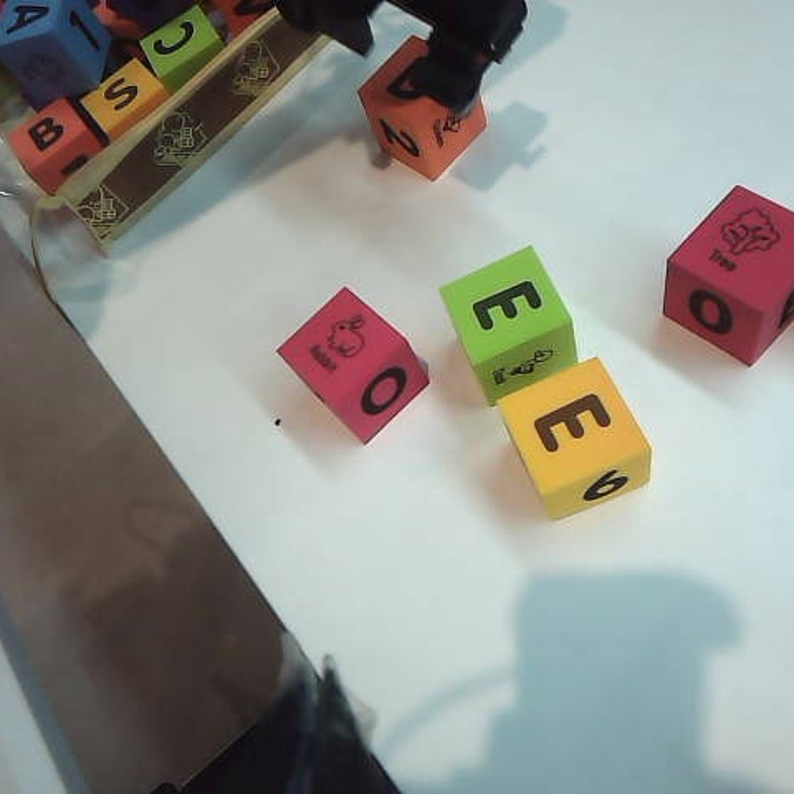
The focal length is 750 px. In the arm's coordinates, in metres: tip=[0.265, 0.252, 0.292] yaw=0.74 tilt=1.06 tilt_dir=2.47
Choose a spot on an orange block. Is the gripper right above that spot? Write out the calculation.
Orange block: pixel (417, 131)
Where the gripper would land: (536, 770)
Offset right in the image ~ -0.039 m
Offset up in the image ~ 0.329 m
Image right, in the arm's axes = (cos(yaw), sin(yaw)) = (cos(0.74), sin(0.74)) = (0.738, 0.674)
Image up, in the arm's axes = (-sin(yaw), cos(yaw)) = (-0.674, 0.738)
Move = offset right * image right + offset up * image up = -0.039 * (0.738, 0.674) + 0.329 * (-0.674, 0.738) = (-0.251, 0.217) m
New position = tip + move = (0.265, 0.252) + (-0.251, 0.217) = (0.014, 0.469) m
Distance to move = sqrt((-0.251)**2 + 0.217**2) = 0.332 m
Lined up (within 0.02 m)? 0.332 >= 0.02, so no
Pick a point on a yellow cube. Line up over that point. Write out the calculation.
Yellow cube: pixel (579, 439)
Where the gripper would land: (536, 770)
Offset right in the image ~ 0.034 m
Offset up in the image ~ 0.126 m
Image right, in the arm's axes = (cos(yaw), sin(yaw)) = (cos(0.74), sin(0.74)) = (0.738, 0.674)
Image up, in the arm's axes = (-sin(yaw), cos(yaw)) = (-0.674, 0.738)
Move = offset right * image right + offset up * image up = 0.034 * (0.738, 0.674) + 0.126 * (-0.674, 0.738) = (-0.060, 0.116) m
New position = tip + move = (0.265, 0.252) + (-0.060, 0.116) = (0.205, 0.368) m
Distance to move = sqrt((-0.060)**2 + 0.116**2) = 0.131 m
Lined up before moving (within 0.02 m)? 0.131 >= 0.02, so no
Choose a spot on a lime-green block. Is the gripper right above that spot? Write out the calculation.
Lime-green block: pixel (513, 323)
Where the gripper would land: (536, 770)
Offset right in the image ~ 0.009 m (as if seen from straight overhead; perspective puts the point's pixel left of the landing spot)
Offset up in the image ~ 0.188 m
Image right, in the arm's axes = (cos(yaw), sin(yaw)) = (cos(0.74), sin(0.74)) = (0.738, 0.674)
Image up, in the arm's axes = (-sin(yaw), cos(yaw)) = (-0.674, 0.738)
Move = offset right * image right + offset up * image up = 0.009 * (0.738, 0.674) + 0.188 * (-0.674, 0.738) = (-0.120, 0.145) m
New position = tip + move = (0.265, 0.252) + (-0.120, 0.145) = (0.145, 0.397) m
Distance to move = sqrt((-0.120)**2 + 0.145**2) = 0.188 m
Lined up (within 0.02 m)? 0.188 >= 0.02, so no
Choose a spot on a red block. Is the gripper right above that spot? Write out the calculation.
Red block: pixel (745, 272)
Where the gripper would land: (536, 770)
Offset right in the image ~ 0.112 m
Offset up in the image ~ 0.197 m
Image right, in the arm's axes = (cos(yaw), sin(yaw)) = (cos(0.74), sin(0.74)) = (0.738, 0.674)
Image up, in the arm's axes = (-sin(yaw), cos(yaw)) = (-0.674, 0.738)
Move = offset right * image right + offset up * image up = 0.112 * (0.738, 0.674) + 0.197 * (-0.674, 0.738) = (-0.050, 0.221) m
New position = tip + move = (0.265, 0.252) + (-0.050, 0.221) = (0.215, 0.473) m
Distance to move = sqrt((-0.050)**2 + 0.221**2) = 0.227 m
Lined up (within 0.02 m)? 0.227 >= 0.02, so no
